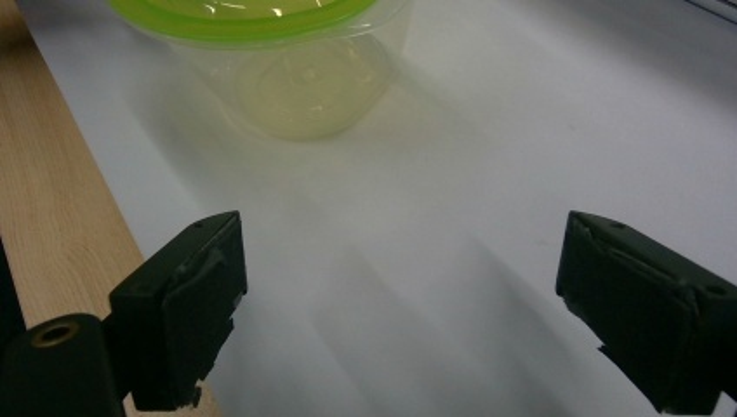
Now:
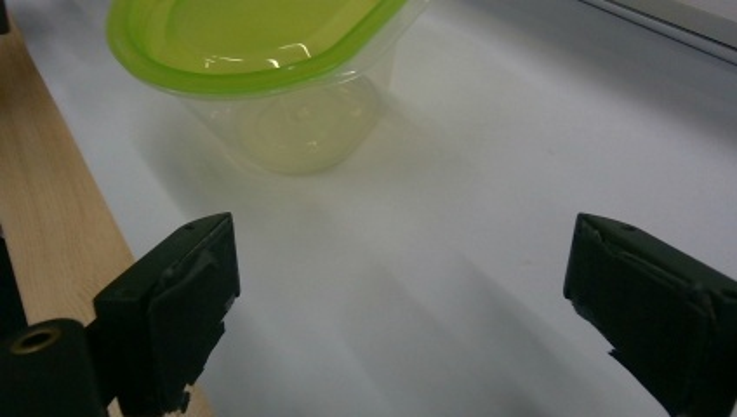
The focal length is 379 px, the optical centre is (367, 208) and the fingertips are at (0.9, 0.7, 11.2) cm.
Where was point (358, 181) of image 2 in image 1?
[366, 151]
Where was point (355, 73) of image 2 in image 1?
[370, 27]
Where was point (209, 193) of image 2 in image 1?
[207, 158]
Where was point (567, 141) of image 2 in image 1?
[585, 116]
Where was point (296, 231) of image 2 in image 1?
[299, 204]
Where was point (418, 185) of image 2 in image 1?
[429, 158]
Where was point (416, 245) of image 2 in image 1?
[426, 223]
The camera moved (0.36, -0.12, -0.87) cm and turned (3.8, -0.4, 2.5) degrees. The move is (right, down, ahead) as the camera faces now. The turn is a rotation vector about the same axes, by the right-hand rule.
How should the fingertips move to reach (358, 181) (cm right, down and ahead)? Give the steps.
In image 1: (366, 151)
Lens distortion: small
With the camera's turn undone = (366, 151) rotated by (-3.8, 0.4, -2.5) degrees = (367, 177)
Shift in x = 367 - 358 = 9 px, too small to triangulate
Estimated depth ≈ 16.1 cm
Right of the camera = (x - centre x) * depth / focal length = (358 - 367) * 16.1 / 379 = -0.4 cm
Down from the camera = (y - centre y) * depth / focal length = (181 - 208) * 16.1 / 379 = -1.1 cm
From the fingertips = (right, down, depth) - fingertips = (-0.4, -1.1, 16.1) - (0.9, 0.7, 11.2) = (-1.3, -1.8, 4.9) cm
Between the fingers? no
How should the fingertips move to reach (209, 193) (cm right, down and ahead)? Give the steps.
In image 1: (207, 158)
Lens distortion: small
With the camera's turn undone = (207, 158) rotated by (-3.8, 0.4, -2.5) degrees = (210, 190)
Shift in y = 190 - 193 = -3 px, too small to triangulate
Estimated depth ≈ 16.8 cm
Right of the camera = (x - centre x) * depth / focal length = (209 - 367) * 16.8 / 379 = -7.0 cm
Down from the camera = (y - centre y) * depth / focal length = (193 - 208) * 16.8 / 379 = -0.7 cm
From the fingertips = (right, down, depth) - fingertips = (-7.0, -0.7, 16.8) - (0.9, 0.7, 11.2) = (-7.9, -1.4, 5.6) cm
Between the fingers? no
